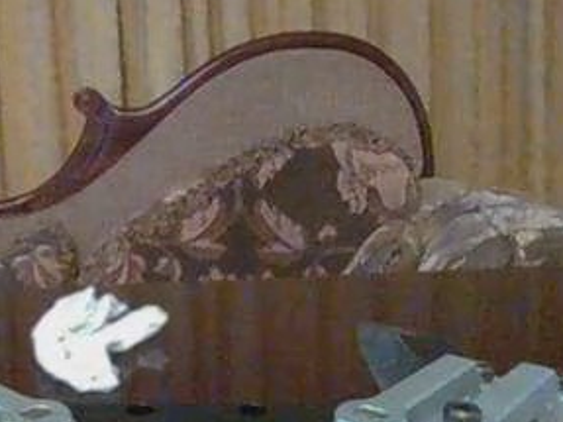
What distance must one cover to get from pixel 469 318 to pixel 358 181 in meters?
1.015

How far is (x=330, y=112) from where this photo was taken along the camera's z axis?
5.838 feet

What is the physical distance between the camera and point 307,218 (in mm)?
1569

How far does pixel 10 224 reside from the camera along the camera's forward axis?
1.691 meters

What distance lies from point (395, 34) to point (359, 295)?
6.220 ft

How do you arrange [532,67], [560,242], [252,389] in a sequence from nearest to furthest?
[252,389]
[560,242]
[532,67]

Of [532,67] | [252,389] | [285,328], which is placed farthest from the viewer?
[532,67]

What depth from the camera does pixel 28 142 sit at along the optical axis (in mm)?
2244

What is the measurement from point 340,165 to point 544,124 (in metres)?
1.136

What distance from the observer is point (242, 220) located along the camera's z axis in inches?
61.55

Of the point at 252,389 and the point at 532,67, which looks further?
the point at 532,67

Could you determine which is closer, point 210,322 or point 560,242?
point 210,322

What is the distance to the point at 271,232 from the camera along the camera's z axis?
1.563 meters

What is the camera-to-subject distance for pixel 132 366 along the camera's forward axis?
0.465 metres

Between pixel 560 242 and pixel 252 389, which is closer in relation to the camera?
pixel 252 389

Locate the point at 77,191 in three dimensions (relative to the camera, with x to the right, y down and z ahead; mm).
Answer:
(-480, -46, 1766)

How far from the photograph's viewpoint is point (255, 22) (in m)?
2.314

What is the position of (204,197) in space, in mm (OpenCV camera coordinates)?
(-159, -29, 1574)

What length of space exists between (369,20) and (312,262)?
109.6 cm

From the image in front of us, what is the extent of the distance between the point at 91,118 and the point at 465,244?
97.9cm

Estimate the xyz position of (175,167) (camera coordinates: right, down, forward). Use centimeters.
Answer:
(-24.2, -9.9, 173.8)

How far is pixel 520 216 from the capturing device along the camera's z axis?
139.7 cm

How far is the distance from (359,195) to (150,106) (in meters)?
0.563
